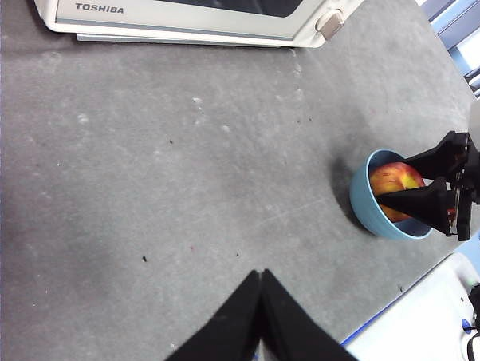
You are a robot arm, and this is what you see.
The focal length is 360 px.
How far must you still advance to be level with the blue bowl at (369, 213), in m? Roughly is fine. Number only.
0.29
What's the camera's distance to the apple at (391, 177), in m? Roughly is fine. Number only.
0.43
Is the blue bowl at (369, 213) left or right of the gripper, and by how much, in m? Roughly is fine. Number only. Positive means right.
0.13
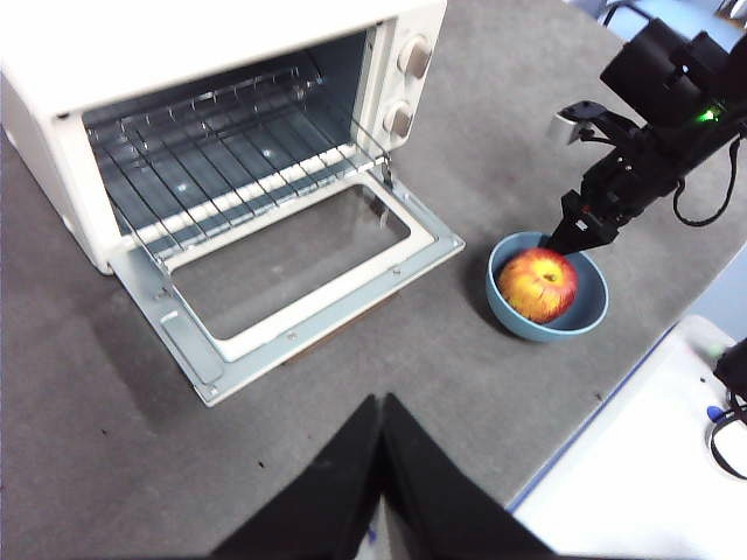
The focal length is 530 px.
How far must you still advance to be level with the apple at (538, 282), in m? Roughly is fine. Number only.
0.37
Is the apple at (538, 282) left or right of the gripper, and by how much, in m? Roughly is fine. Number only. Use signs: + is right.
0.15
